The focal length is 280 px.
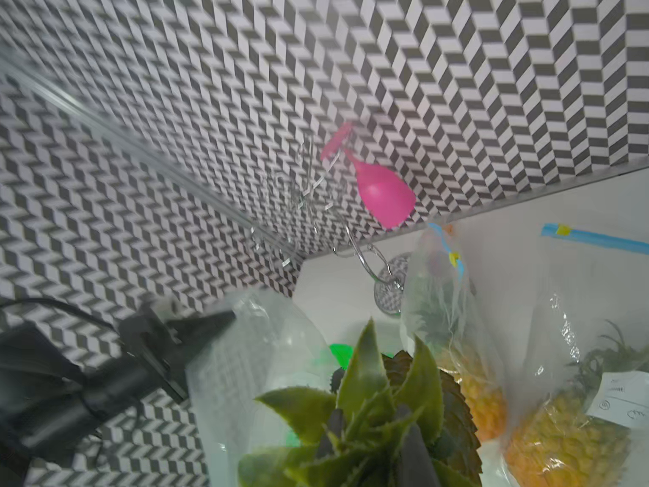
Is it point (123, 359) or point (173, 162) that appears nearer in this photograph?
point (123, 359)

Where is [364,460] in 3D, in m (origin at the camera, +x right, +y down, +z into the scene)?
(0.009, 0.047, 0.063)

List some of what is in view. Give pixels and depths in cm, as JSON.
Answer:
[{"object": "white label", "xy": [626, 397], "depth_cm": 24.9}, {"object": "blue strip", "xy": [634, 245], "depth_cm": 35.6}]

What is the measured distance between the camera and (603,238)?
376 mm

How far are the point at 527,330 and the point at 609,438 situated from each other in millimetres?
168

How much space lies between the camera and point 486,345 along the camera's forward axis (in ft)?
1.430

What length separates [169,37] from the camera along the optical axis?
19.35 inches

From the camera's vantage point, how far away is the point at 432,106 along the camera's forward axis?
1.530ft

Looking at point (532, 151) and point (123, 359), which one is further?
point (532, 151)

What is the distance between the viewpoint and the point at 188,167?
0.774 metres

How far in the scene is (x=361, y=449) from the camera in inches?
2.58

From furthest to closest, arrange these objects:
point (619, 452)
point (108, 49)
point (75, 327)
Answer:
1. point (75, 327)
2. point (108, 49)
3. point (619, 452)

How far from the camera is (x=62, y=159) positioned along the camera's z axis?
25.59 inches

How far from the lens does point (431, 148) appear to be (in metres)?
0.530

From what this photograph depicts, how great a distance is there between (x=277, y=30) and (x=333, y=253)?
0.549 meters

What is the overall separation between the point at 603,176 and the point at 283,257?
33.20 inches

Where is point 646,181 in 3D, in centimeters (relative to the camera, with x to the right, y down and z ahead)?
(47.4, -8.7, 38.2)

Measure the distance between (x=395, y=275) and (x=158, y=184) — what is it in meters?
0.633
